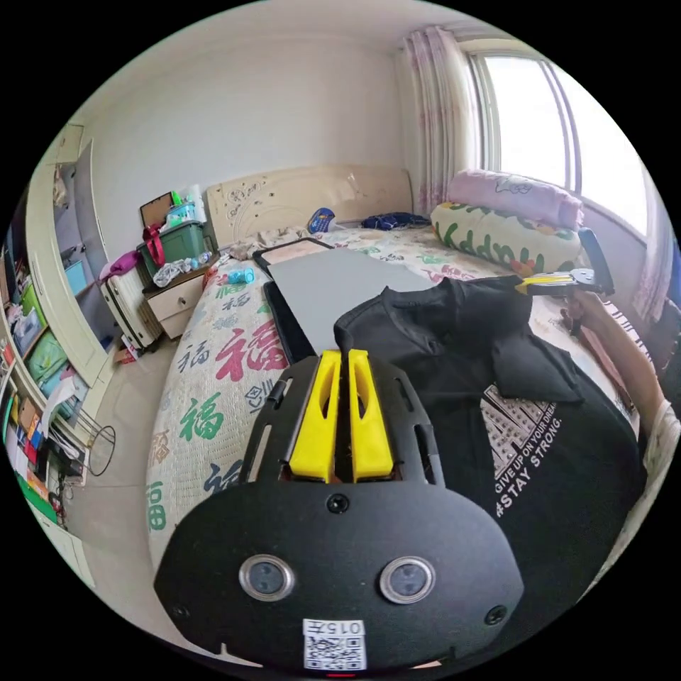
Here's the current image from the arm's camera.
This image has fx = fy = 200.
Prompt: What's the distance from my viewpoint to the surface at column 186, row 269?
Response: 1.43 m

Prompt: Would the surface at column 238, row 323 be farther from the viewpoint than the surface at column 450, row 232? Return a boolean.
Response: false

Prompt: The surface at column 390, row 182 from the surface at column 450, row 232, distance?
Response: 1.71 m

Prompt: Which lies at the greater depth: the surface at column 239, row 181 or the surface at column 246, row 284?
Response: the surface at column 239, row 181

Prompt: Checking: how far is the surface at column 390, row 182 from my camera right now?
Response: 2.26 m

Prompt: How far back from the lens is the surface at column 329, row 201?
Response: 2.14 m

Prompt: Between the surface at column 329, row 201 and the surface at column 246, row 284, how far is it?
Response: 1.86 m

